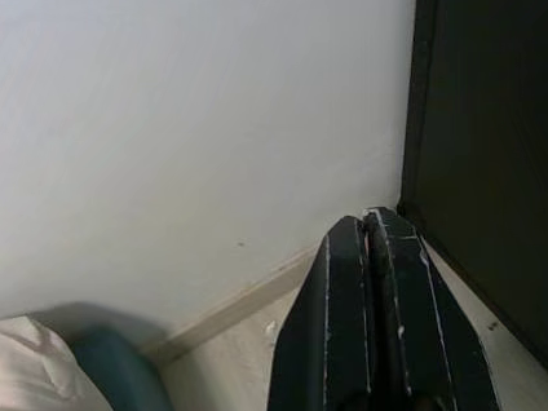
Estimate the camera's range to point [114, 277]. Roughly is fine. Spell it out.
Twenty-seven inches
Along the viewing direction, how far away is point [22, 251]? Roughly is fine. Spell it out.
Twenty-two inches
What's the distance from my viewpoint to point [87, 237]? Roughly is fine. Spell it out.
Twenty-four inches
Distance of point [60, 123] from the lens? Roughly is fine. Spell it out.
Nineteen inches
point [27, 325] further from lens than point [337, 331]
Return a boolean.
True
